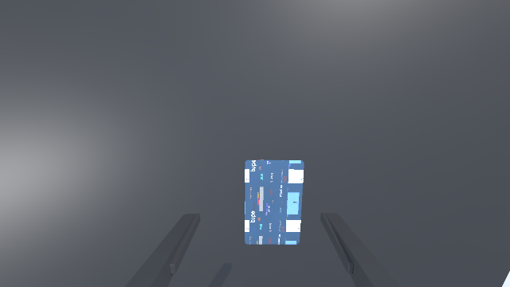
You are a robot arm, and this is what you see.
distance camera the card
20.4 centimeters.
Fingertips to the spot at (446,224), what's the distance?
21.6 centimeters.
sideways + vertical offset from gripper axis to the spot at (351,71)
Right 7.7 centimeters and up 8.2 centimeters.
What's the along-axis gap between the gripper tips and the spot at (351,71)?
9.1 centimeters.
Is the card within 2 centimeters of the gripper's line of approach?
No.
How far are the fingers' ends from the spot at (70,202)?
19.7 centimeters.
